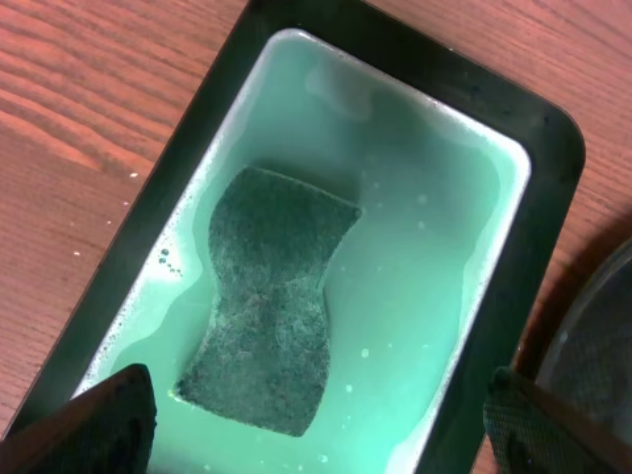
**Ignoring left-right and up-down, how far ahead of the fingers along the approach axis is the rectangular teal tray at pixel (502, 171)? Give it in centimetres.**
About 16.8 centimetres.

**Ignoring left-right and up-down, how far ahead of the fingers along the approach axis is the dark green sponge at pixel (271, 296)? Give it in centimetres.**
About 9.2 centimetres.

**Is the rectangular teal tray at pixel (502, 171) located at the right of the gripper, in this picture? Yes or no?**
Yes.

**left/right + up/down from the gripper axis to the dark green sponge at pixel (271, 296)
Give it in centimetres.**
To center the dark green sponge at pixel (271, 296) on the tool axis, the gripper moves 2.2 centimetres left and 3.7 centimetres down.

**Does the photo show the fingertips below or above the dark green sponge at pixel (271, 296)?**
In the photo, the fingertips are below the dark green sponge at pixel (271, 296).

